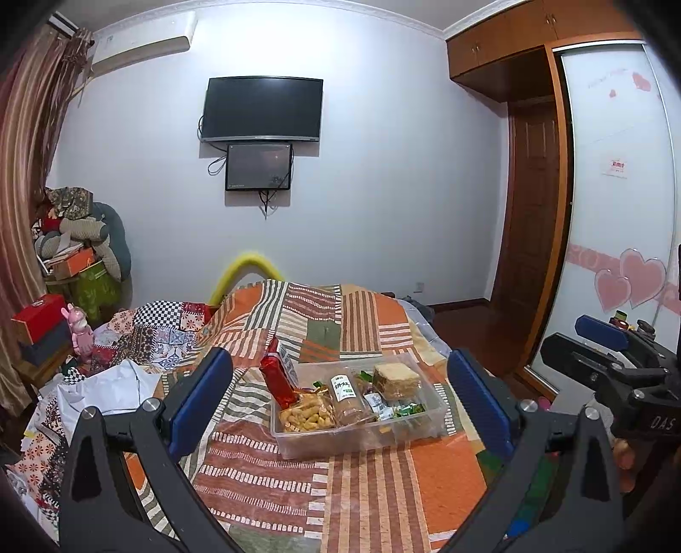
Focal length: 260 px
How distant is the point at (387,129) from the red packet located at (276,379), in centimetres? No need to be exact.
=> Around 175 centimetres.
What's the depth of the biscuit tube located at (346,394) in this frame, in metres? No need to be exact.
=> It's about 0.33 metres away.
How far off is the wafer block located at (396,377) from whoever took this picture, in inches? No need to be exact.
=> Somewhere near 15 inches.
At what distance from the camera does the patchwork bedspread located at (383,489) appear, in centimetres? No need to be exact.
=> 26 centimetres, roughly.
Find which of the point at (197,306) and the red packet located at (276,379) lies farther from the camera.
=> Farther: the point at (197,306)
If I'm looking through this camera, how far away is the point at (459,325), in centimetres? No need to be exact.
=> 198 centimetres.
